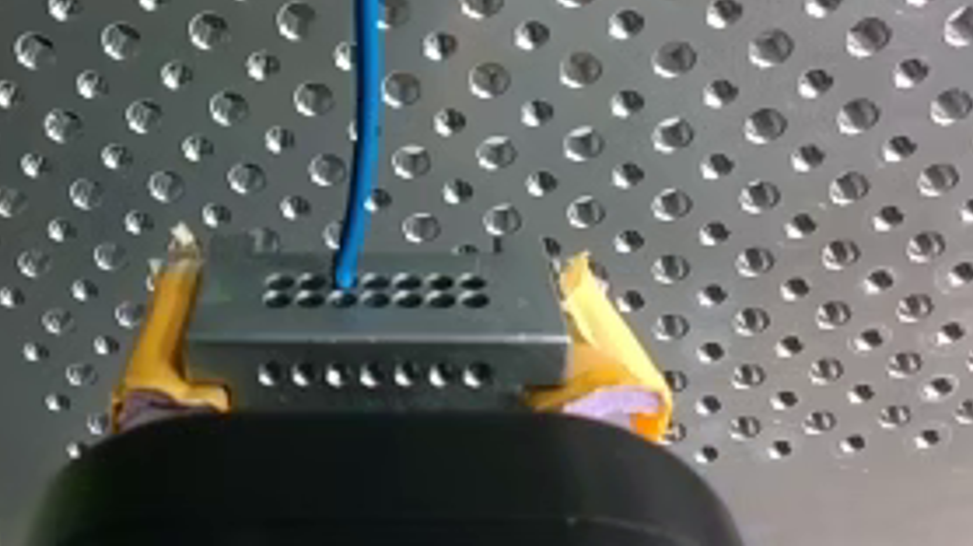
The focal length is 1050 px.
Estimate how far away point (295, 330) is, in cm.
11.2
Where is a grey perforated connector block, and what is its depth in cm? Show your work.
Pixel: (439, 337)
Opposite edges: (190, 323), (565, 323)
Apparent span = 565 - 190 = 375 px
Physical span ~ 4.0 cm
Depth = focal length * physical span / apparent span = 1050 * 4.0 / 375 = 11.2 cm
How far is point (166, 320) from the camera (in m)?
0.12
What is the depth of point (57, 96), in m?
0.24
